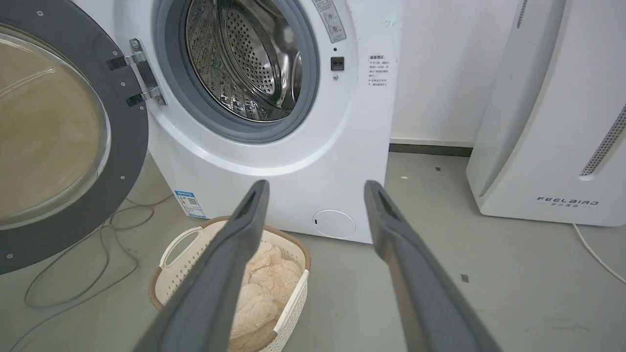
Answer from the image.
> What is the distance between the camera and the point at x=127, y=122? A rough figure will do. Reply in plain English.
Estimated at 495 millimetres.
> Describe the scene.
A white front-loading washing machine stands on a grey floor with its round door wide open. In front of it is a cream basket holding fluffy peach fabric, and another white appliance stands to the right. Two dark gripper fingers reach in from the bottom of the view.
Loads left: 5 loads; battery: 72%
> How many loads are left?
There are 5 loads left.
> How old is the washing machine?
Can't tell from the photo.
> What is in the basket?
Fluffy peach-coloured fabric.
